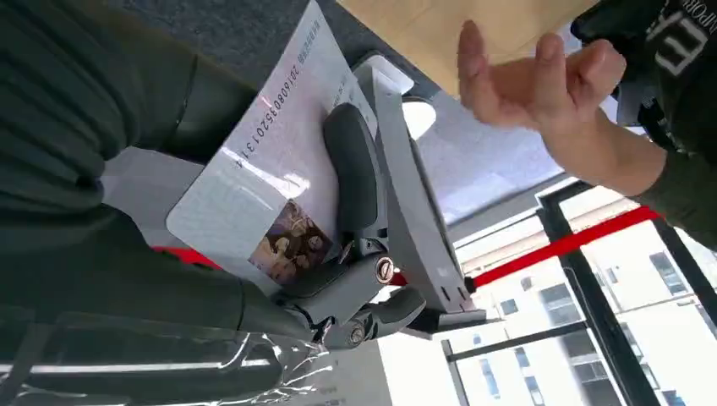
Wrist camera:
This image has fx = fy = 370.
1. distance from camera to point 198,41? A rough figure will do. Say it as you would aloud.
one hundred eighteen centimetres
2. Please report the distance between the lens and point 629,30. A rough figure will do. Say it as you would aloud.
seventy centimetres
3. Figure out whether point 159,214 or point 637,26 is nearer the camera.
point 637,26
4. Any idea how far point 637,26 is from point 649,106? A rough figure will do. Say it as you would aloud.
thirty-one centimetres
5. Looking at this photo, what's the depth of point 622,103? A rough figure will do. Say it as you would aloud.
seventy-nine centimetres
